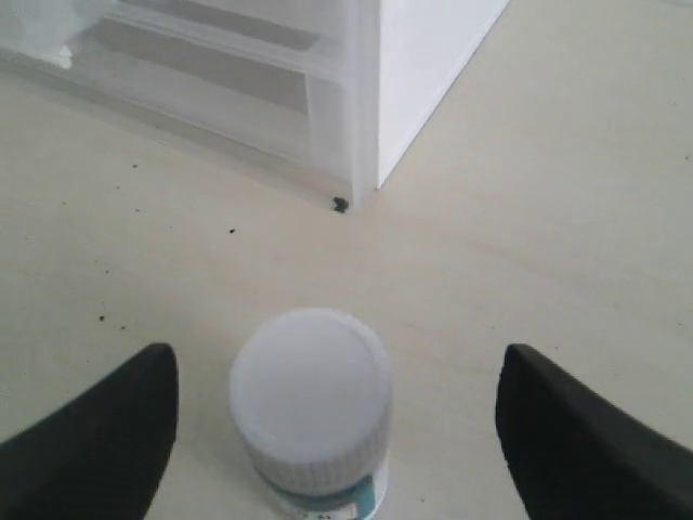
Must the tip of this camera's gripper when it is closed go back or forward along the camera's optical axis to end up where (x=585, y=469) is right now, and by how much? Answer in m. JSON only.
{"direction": "back", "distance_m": 0.046}

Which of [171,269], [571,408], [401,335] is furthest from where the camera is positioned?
[171,269]

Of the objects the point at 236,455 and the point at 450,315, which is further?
the point at 450,315

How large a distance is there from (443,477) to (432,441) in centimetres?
1.1

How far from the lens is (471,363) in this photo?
0.195 metres

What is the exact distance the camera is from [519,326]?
20.4cm

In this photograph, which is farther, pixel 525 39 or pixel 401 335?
pixel 525 39

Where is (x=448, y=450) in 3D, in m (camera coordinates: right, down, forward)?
(0.034, 0.069, 0.176)

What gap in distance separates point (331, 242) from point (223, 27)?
99mm

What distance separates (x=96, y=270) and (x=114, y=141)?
8.8 centimetres

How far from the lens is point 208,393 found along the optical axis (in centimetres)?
19.2

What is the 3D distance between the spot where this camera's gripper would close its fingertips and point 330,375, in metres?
0.006

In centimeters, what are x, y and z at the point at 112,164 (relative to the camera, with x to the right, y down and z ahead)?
(-11.9, -3.8, 27.6)

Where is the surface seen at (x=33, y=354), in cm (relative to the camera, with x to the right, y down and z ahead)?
(-12.0, 4.5, 20.7)

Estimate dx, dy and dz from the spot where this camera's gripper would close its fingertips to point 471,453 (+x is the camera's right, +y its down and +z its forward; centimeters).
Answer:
(4.2, 3.8, 5.5)

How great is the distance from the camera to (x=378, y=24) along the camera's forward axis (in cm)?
18.7

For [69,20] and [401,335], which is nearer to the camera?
[401,335]

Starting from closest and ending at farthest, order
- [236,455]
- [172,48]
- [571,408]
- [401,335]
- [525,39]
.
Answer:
[571,408] → [236,455] → [401,335] → [172,48] → [525,39]

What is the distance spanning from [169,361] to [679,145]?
0.866 ft

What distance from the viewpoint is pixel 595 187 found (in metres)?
0.249

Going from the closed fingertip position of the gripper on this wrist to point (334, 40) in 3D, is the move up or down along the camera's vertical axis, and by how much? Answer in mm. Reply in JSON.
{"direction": "up", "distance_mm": 103}

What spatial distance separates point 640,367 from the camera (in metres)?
0.191

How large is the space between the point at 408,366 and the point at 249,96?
0.463 feet

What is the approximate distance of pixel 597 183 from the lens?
0.251 m

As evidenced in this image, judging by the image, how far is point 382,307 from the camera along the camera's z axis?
0.696 feet

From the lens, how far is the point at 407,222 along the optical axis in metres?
0.241

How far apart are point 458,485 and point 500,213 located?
12.0 cm
